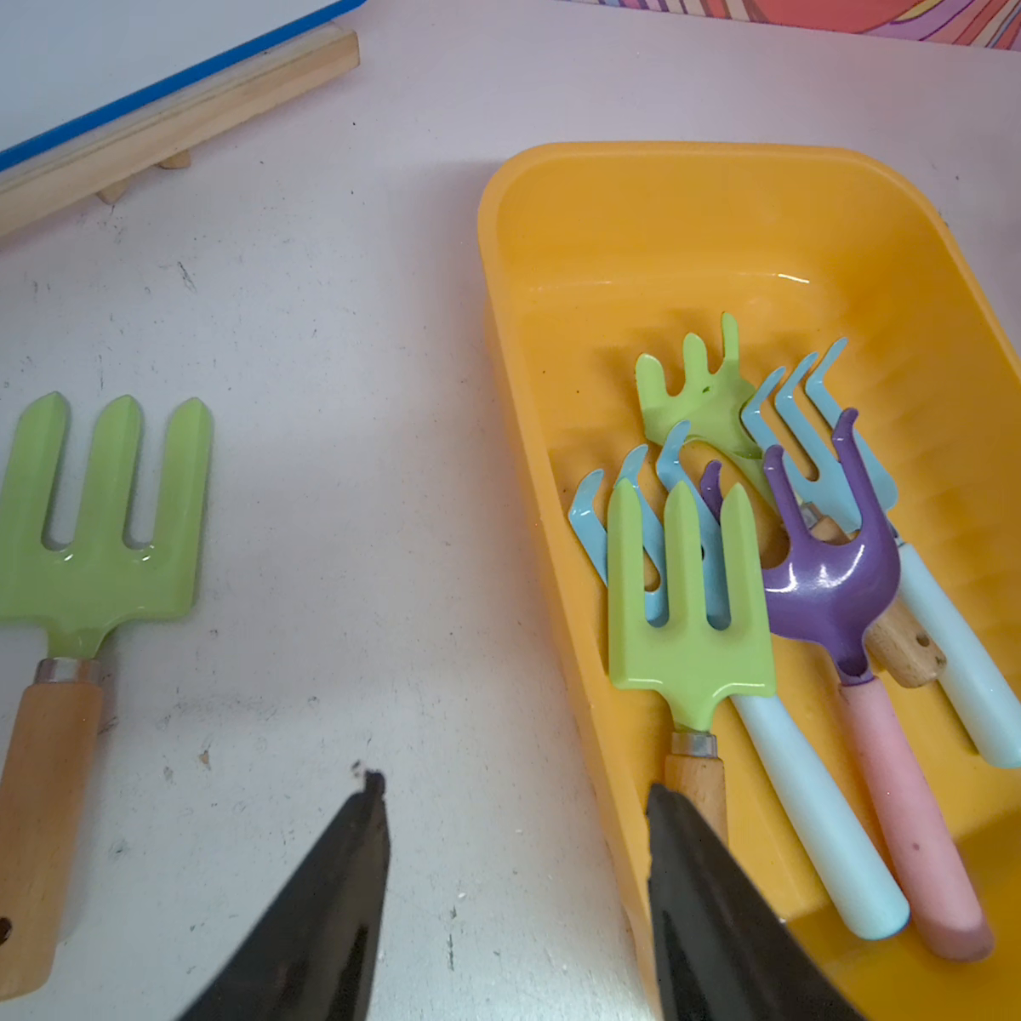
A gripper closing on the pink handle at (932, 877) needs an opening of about 2.3 cm.
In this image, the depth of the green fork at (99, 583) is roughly 21.0 cm.
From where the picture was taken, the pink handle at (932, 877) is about 22.6 cm away.
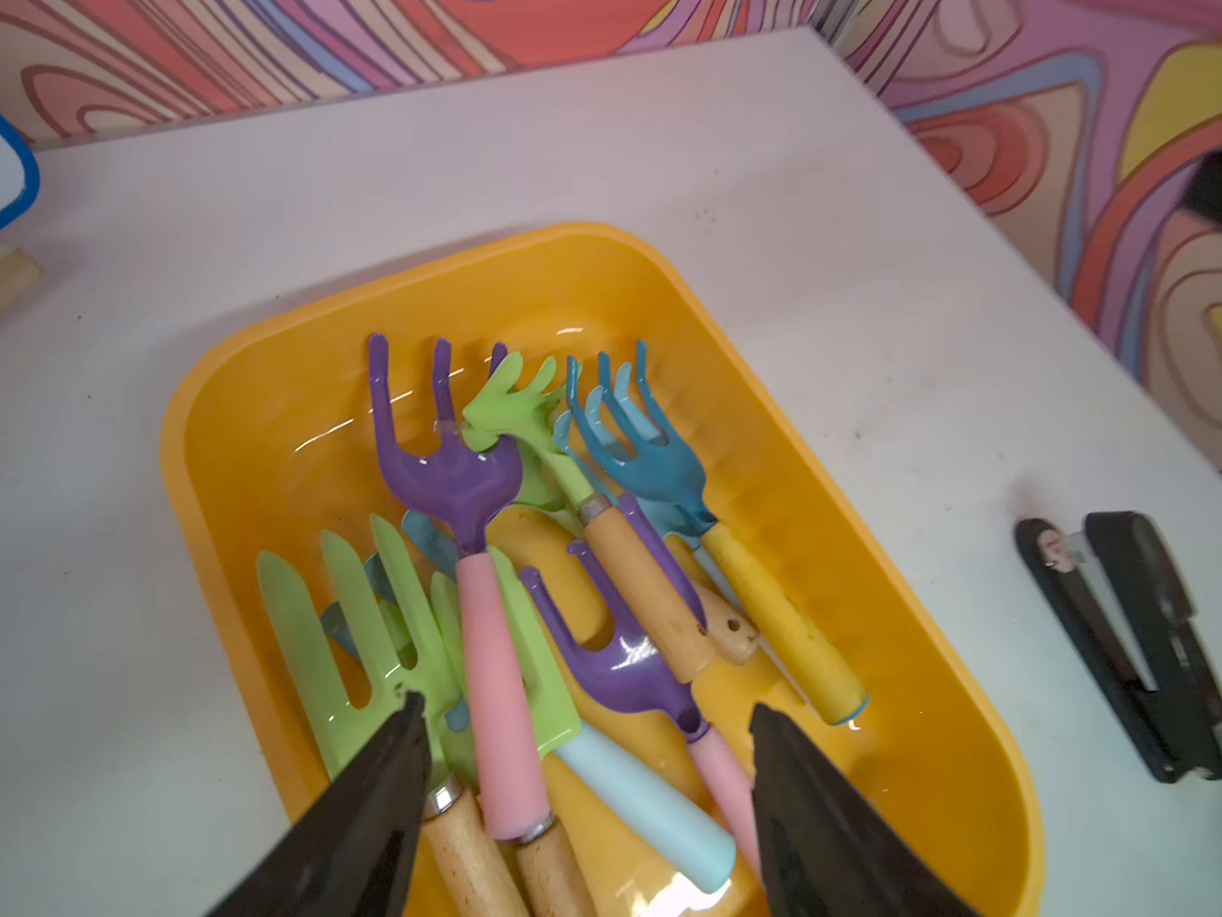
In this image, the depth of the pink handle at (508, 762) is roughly 20.1 cm.
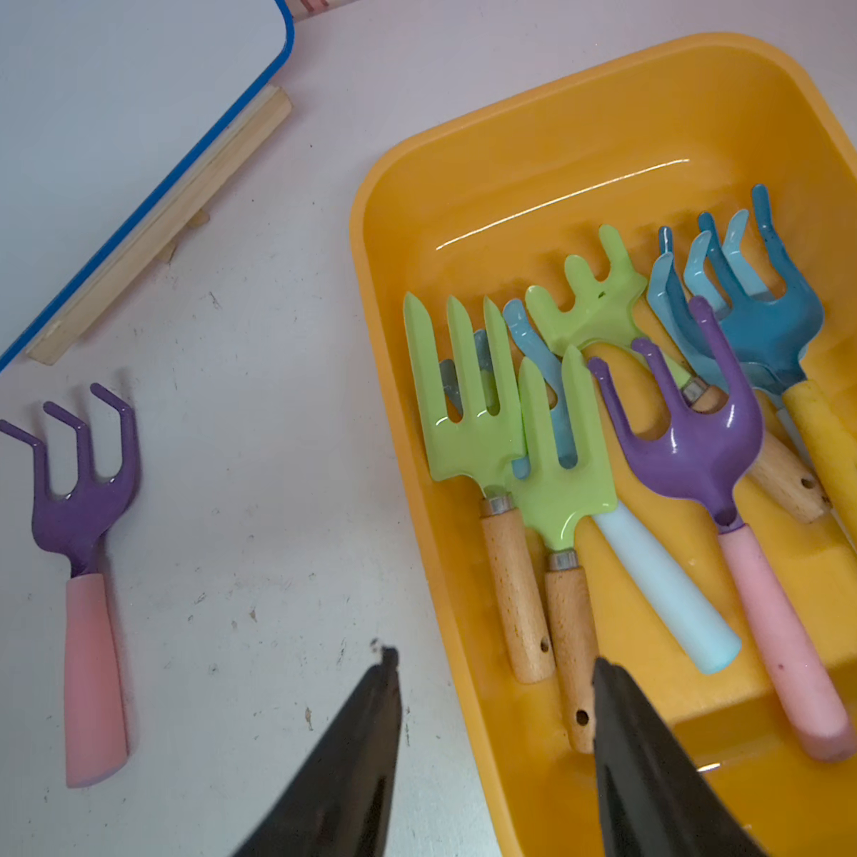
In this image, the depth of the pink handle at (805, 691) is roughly 21.7 cm.
